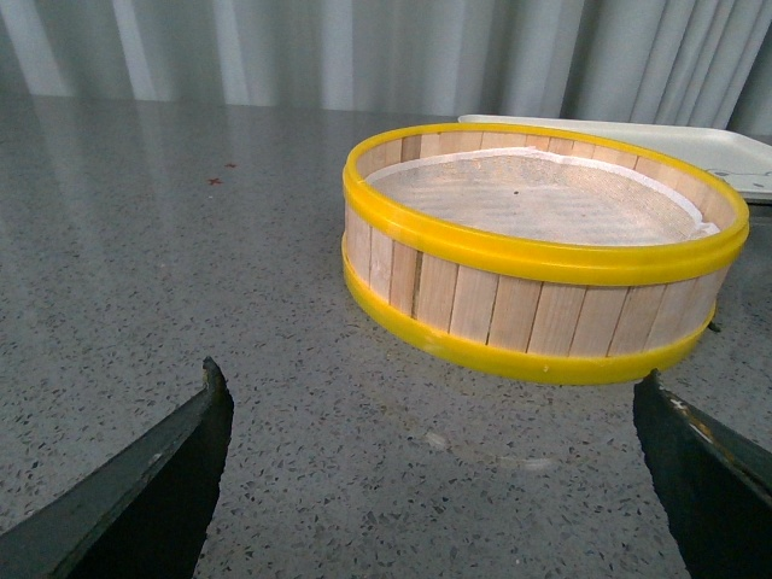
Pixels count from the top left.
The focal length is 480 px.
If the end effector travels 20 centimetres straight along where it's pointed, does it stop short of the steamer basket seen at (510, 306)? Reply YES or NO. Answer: NO
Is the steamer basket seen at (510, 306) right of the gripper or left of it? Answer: right
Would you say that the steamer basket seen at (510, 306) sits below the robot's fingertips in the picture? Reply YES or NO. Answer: NO
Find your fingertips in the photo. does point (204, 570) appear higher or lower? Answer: lower
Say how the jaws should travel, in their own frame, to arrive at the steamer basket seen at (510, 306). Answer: 4.4 centimetres right, 3.5 centimetres down, 9.5 centimetres forward
